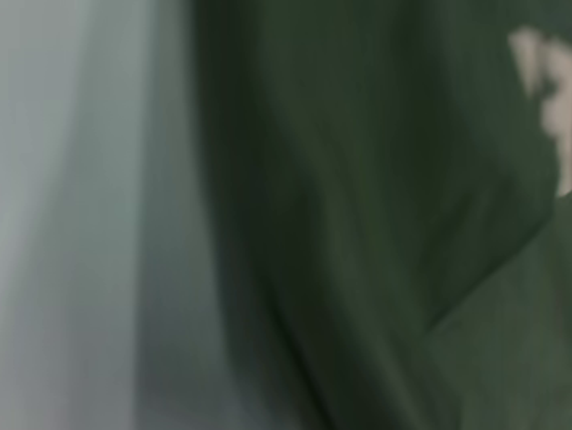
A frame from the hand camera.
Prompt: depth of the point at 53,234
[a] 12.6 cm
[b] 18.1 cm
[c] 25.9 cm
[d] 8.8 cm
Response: [b]

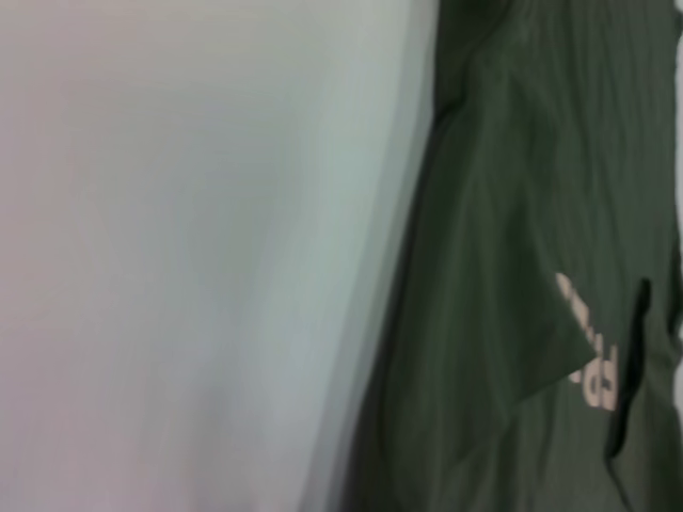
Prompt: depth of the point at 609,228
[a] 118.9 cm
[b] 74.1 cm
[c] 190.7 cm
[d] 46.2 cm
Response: [d]

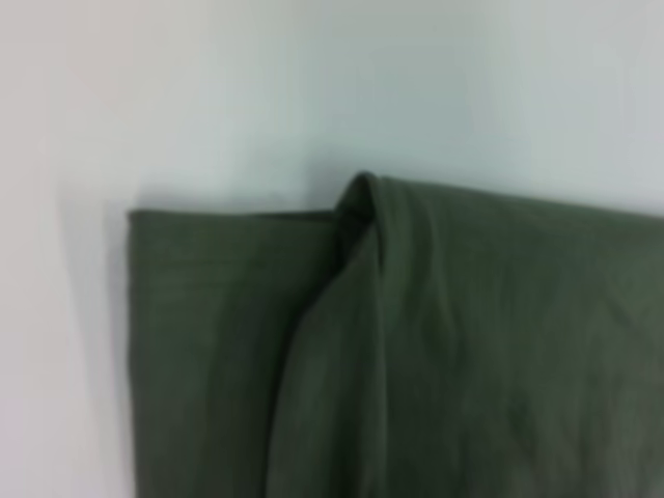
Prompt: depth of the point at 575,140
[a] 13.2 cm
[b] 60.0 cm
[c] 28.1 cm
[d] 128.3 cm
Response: [c]

